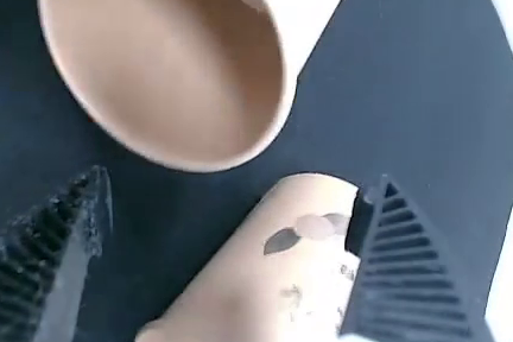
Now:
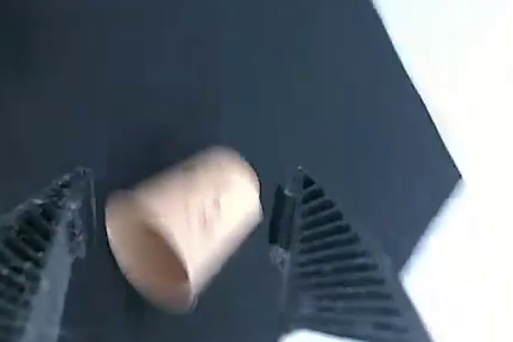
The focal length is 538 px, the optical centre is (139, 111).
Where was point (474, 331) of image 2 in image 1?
out of view
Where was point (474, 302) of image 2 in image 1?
out of view
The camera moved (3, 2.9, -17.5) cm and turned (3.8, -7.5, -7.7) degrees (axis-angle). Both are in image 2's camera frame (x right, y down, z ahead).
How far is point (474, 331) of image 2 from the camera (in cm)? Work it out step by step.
In image 1: out of view, so can't triangulate
Estimated depth ≈ 58.3 cm
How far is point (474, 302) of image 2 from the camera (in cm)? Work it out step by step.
In image 1: out of view, so can't triangulate
Estimated depth ≈ 60.4 cm
